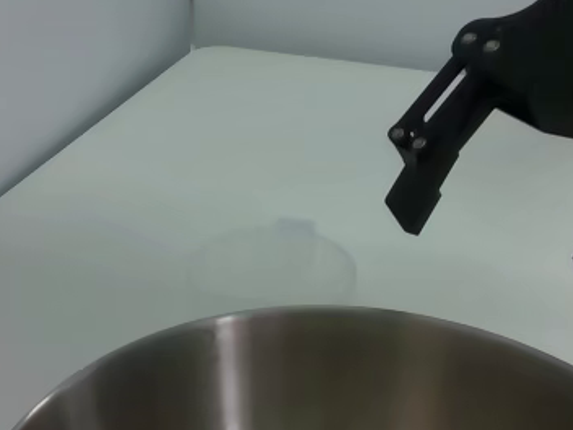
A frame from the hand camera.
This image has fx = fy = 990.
Q: Depth reading at the grain cup near (272, 266)? Give it in centimeters. A rough figure will do. Reply in plain English.
A: Relative to the camera, the grain cup near (272, 266) sits at a depth of 56 cm.
Q: If you stretched a string from the grain cup near (272, 266) straight to point (233, 360), how long would it be? Give it in centimeters. A rough figure will do. Reply in plain English.
A: The distance separating the grain cup near (272, 266) and point (233, 360) is roughly 19 cm.
Q: Does point (150, 416) or point (468, 20) sit farther from the camera? Reply in plain English.
A: Ranking point (150, 416) and point (468, 20) by depth, the farther comes out as point (468, 20).
Q: Depth of point (243, 305) from the viewer? Give it in centimeters. A rough figure will do. Reply in plain English.
A: From the look of it, point (243, 305) is 53 cm from the camera.
